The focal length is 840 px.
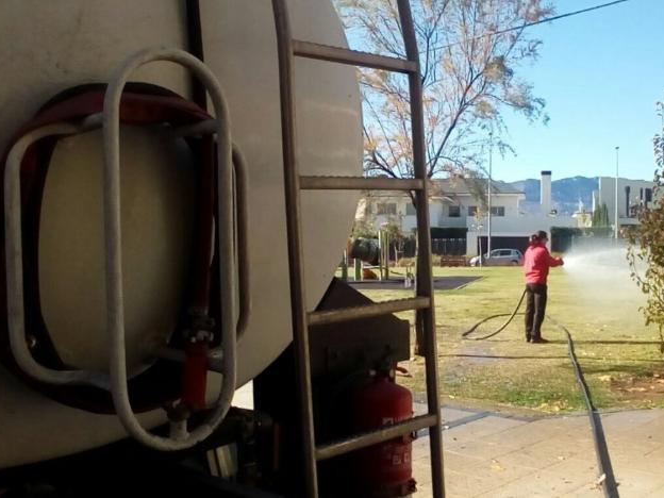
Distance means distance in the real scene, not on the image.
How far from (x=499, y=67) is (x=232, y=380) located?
727 inches

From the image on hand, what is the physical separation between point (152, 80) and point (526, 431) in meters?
5.92

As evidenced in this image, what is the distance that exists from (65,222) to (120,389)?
0.36 metres

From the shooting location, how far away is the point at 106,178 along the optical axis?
1483 millimetres

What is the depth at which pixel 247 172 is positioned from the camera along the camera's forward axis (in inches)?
72.4

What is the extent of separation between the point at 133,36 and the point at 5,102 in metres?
0.31

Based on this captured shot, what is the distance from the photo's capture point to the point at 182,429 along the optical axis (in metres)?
1.70

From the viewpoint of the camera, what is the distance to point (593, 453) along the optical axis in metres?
6.29

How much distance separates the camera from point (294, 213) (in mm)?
1953

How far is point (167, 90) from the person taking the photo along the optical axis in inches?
69.3

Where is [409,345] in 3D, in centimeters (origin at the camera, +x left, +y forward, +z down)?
(-27, 289, 33)

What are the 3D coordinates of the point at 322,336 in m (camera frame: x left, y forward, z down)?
(0.03, 2.63, 0.28)

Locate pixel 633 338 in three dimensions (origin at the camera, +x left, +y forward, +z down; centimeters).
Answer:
(-470, 1280, 140)

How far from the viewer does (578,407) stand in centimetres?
794

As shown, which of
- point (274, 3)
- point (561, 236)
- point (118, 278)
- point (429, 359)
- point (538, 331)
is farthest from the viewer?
point (561, 236)

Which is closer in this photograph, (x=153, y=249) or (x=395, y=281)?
(x=153, y=249)

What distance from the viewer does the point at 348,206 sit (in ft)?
8.16

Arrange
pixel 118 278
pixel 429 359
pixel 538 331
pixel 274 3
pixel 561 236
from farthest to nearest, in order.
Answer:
pixel 561 236 > pixel 538 331 > pixel 429 359 > pixel 274 3 > pixel 118 278

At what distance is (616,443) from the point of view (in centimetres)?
659

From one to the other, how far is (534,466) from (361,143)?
13.7 ft

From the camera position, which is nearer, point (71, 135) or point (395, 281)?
point (71, 135)

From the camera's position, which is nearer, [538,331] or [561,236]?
[538,331]

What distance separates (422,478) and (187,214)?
14.2 ft
